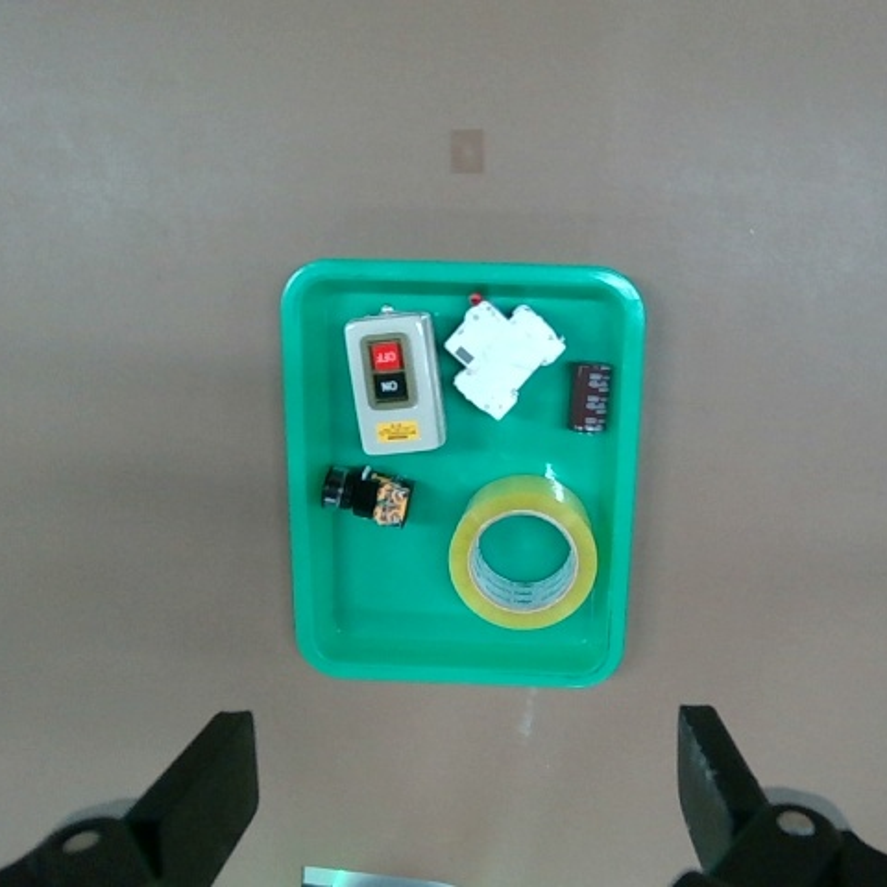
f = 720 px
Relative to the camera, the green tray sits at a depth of 0.602m.
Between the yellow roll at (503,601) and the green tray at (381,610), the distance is 0.116m.
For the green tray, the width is 0.262m.
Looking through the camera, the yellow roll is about 0.553m away.
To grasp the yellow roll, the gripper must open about 0.109m.
